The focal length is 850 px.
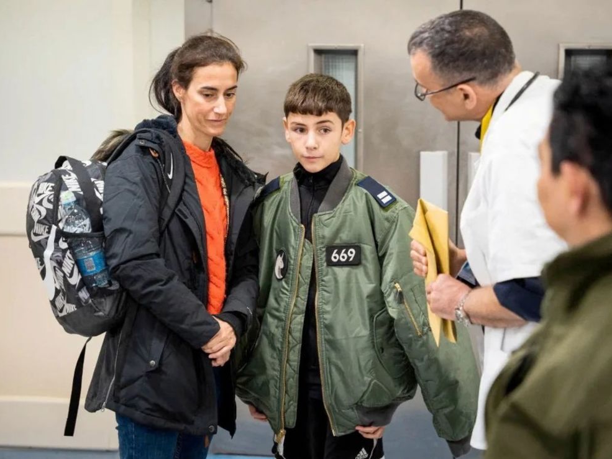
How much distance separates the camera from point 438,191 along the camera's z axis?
342 cm

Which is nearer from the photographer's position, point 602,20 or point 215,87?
point 215,87

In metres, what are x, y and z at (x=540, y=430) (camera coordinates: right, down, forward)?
(0.29, 0.25, 1.04)

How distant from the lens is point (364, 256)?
2.49 m

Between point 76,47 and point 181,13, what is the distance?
46cm

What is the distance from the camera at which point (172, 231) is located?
237 centimetres

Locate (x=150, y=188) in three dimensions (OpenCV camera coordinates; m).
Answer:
(-0.43, -0.11, 2.34)

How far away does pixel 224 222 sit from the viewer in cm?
253

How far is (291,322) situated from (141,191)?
0.58 m

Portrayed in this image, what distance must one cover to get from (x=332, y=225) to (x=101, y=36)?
5.24ft

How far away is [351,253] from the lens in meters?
2.48

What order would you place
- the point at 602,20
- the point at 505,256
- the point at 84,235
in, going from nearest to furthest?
the point at 505,256, the point at 84,235, the point at 602,20

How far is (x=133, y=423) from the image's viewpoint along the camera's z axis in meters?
2.35

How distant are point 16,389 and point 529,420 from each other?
3.12 m

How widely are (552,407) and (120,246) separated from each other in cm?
148

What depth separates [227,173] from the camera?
2594mm

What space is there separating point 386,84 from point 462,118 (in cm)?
140

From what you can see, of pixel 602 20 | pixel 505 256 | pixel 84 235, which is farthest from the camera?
pixel 602 20

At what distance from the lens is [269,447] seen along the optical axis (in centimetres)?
362

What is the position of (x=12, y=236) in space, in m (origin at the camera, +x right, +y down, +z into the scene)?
(-1.25, 0.03, 3.63)

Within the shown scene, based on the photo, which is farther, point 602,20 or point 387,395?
point 602,20

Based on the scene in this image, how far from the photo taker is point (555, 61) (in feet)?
11.0
